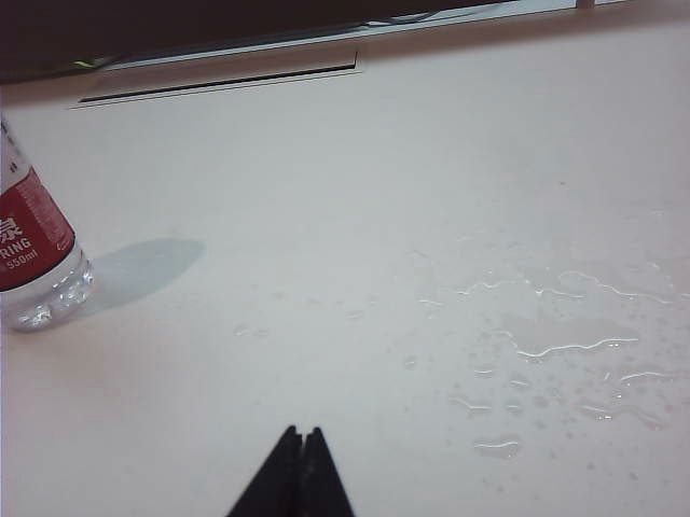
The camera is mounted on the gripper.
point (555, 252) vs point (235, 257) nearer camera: Point (555, 252)
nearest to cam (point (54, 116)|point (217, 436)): Point (217, 436)
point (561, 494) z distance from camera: 185 mm
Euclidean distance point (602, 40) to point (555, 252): 384 mm
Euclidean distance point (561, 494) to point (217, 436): 147 mm
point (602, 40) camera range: 546 mm
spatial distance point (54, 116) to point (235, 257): 452 mm
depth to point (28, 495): 218 mm
